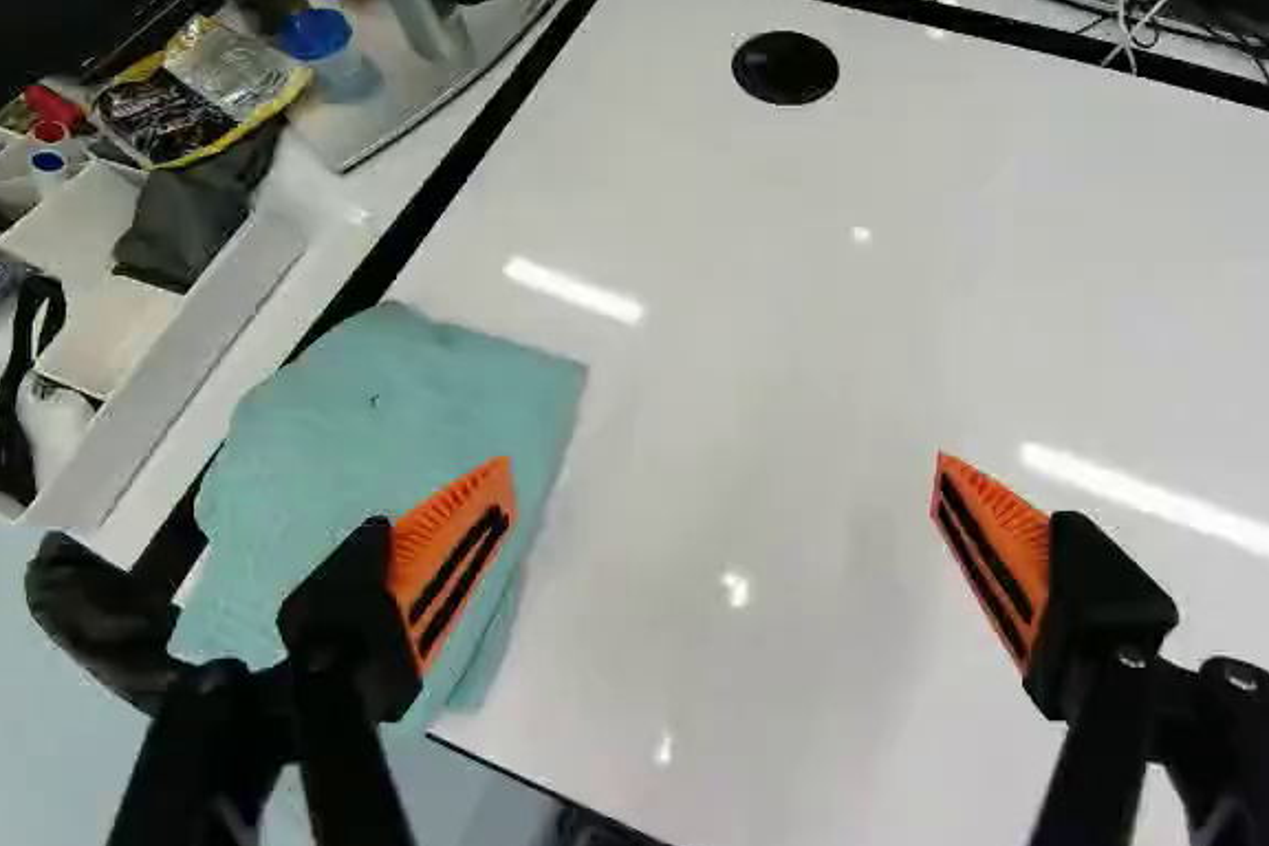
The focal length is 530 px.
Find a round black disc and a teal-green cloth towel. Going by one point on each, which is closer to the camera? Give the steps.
Round black disc: at (781, 67), depth ≈ 42.8 cm
Teal-green cloth towel: at (404, 399), depth ≈ 27.8 cm
Depths: 27.8 < 42.8
Answer: teal-green cloth towel
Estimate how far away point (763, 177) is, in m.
0.38
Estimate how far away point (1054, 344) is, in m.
0.33
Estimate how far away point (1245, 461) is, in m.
0.30
